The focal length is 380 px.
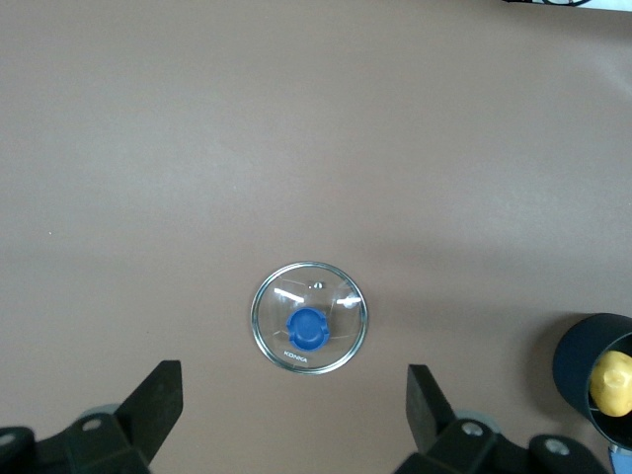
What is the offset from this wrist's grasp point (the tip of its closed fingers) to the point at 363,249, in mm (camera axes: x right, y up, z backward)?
(76, 50, -400)

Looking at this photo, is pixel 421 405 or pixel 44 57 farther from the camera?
pixel 44 57

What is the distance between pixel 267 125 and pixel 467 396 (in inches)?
19.89

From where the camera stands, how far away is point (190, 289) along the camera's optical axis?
571 mm

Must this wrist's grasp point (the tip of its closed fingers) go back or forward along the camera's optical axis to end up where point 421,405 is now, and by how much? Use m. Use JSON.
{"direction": "back", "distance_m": 0.036}

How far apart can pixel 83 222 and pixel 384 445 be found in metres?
0.569

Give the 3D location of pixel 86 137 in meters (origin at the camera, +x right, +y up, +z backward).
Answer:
(-0.338, 0.151, -0.552)

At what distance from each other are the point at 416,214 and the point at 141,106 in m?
0.427

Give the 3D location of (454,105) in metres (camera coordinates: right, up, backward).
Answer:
(0.194, 0.195, -0.545)

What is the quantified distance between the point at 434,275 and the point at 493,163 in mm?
183

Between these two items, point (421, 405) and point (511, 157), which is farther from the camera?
point (511, 157)

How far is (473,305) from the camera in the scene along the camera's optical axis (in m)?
0.570

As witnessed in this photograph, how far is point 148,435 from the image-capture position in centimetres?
12.2

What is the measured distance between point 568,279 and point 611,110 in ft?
0.826

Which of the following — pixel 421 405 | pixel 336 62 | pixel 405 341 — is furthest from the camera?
pixel 405 341

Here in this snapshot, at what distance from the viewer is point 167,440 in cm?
59.2

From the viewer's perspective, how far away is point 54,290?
22.53 inches

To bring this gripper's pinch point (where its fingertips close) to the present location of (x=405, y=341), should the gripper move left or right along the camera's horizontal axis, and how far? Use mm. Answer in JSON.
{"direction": "right", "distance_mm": 140}

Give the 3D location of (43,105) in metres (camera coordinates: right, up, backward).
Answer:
(-0.398, 0.197, -0.548)

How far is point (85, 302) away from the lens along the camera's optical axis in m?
0.574

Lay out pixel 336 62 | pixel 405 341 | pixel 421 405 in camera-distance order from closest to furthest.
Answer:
pixel 421 405, pixel 336 62, pixel 405 341

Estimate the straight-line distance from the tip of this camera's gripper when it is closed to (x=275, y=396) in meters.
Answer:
0.459

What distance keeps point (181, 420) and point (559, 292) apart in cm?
60.7

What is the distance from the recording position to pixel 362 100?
54.5 cm

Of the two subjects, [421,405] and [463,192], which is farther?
[463,192]

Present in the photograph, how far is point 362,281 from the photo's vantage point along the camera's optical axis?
568mm

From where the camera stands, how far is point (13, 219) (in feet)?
1.848
